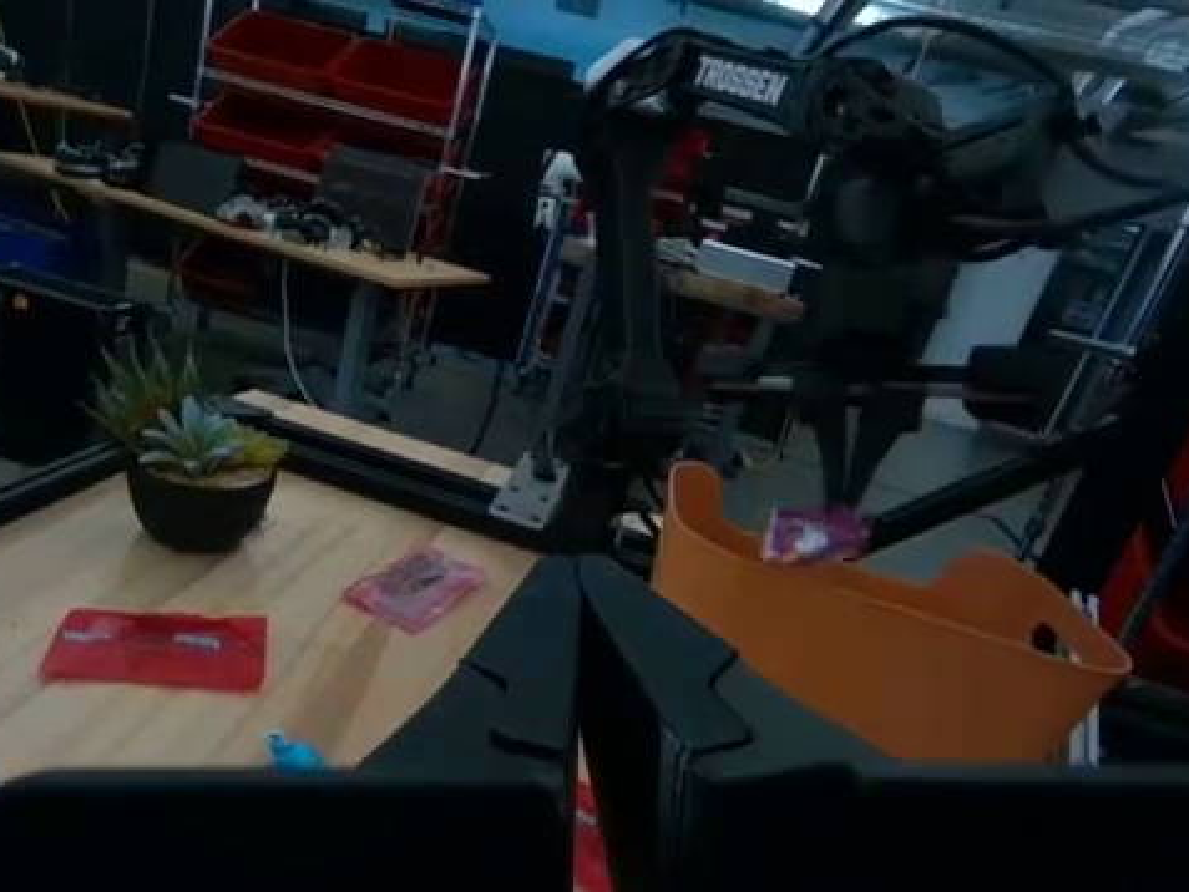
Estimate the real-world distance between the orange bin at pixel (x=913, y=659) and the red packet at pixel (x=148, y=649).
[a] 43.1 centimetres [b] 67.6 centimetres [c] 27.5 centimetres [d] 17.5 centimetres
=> a
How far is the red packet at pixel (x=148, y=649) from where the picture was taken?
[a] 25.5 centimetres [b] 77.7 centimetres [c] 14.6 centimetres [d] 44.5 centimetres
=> d
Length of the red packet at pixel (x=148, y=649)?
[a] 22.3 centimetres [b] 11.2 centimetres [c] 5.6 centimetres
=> b
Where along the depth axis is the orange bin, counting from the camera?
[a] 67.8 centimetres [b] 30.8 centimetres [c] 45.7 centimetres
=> c
